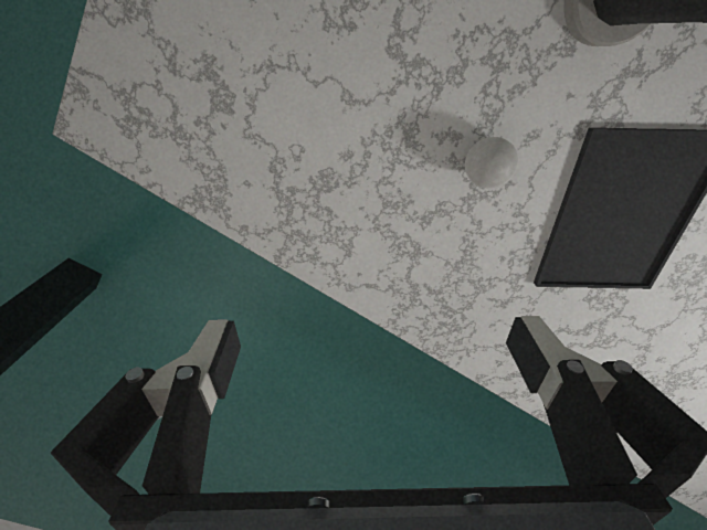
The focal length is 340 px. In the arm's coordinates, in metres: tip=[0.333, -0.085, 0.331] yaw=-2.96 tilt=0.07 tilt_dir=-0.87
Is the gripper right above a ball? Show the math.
Ball: pixel (491, 162)
Spot straight below the gripper: (364, 142)
Gap right in the image: about 0.132 m
Gap up in the image: about -0.010 m
Image right, in the arm's axes = (cos(yaw), sin(yaw)) = (cos(-2.96), sin(-2.96)) = (-0.984, -0.181)
Image up, in the arm's axes = (-sin(yaw), cos(yaw)) = (0.181, -0.984)
Move = gap right * image right + gap up * image up = 0.132 * (-0.984, -0.181) + (-0.010) * (0.181, -0.984) = (-0.132, -0.014) m
Goal = tip + move = (0.333, -0.085) + (-0.132, -0.014) = (0.201, -0.099) m
Length of the move = sqrt((-0.132)^2 + (-0.014)^2) = 0.133 m
Lined up (within 0.02 m)? 0.133 >= 0.02, so no
